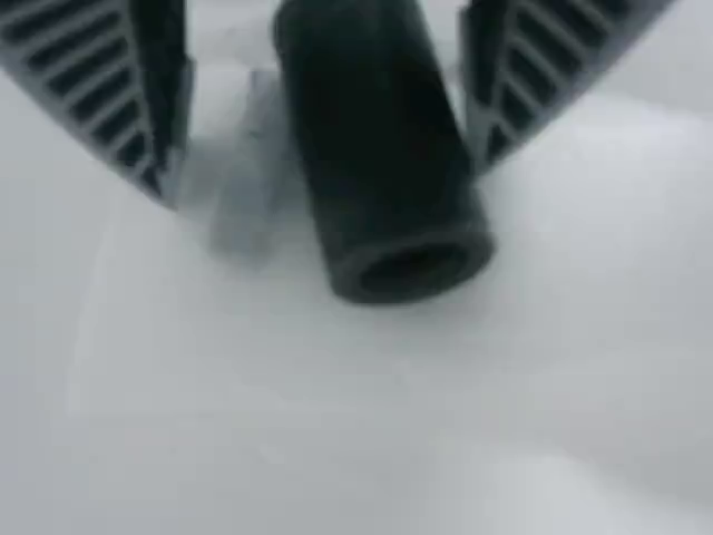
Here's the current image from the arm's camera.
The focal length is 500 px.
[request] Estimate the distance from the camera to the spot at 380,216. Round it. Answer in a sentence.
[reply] The z-distance from the camera to the spot at 380,216 is 10 centimeters.
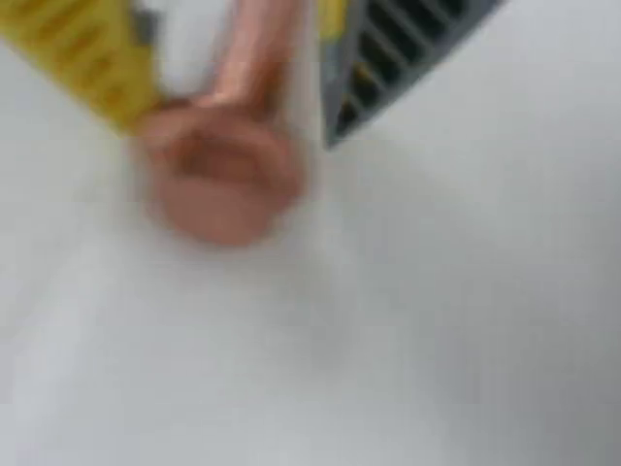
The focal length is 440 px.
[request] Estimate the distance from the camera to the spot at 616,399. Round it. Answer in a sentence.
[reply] The z-distance from the camera to the spot at 616,399 is 12 centimeters.
